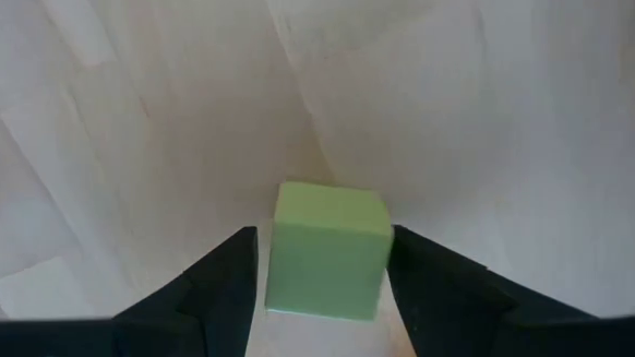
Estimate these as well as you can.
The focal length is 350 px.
Camera-to-green cube at (330, 250) range (centimetres)? -> 9.4
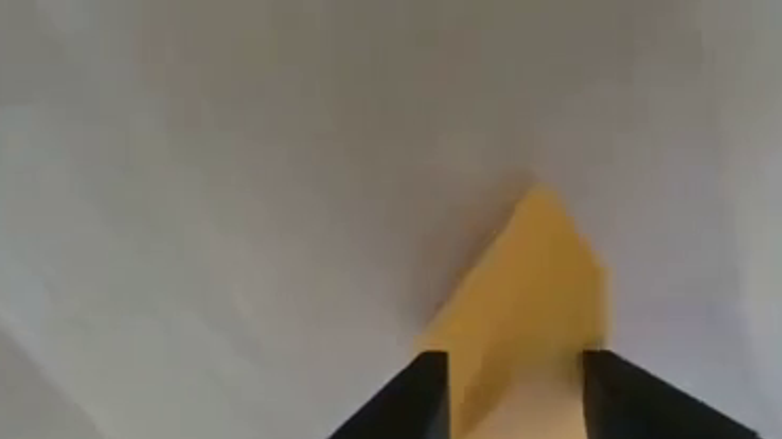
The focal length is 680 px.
Camera-to-small orange block at (526, 329) range (centimetres)? -> 13.1
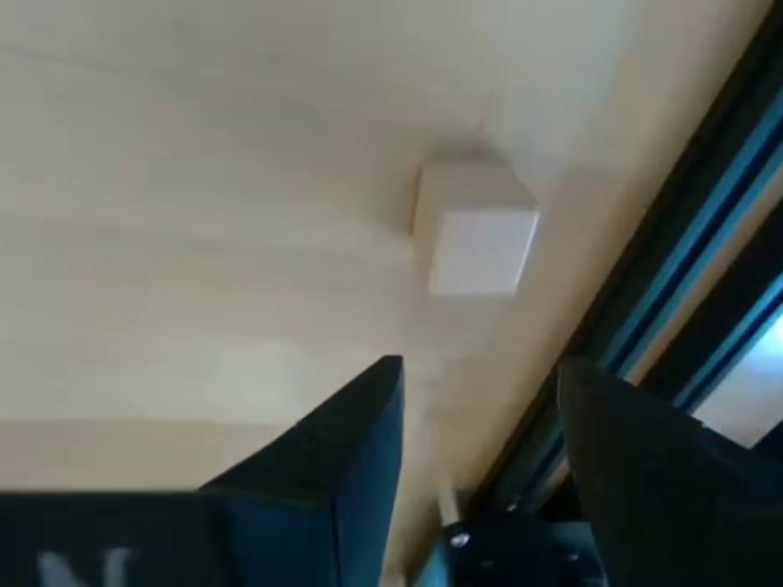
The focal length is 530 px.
Camera-to-black frame rail at (695, 260) range (centimetres)? -> 18.6
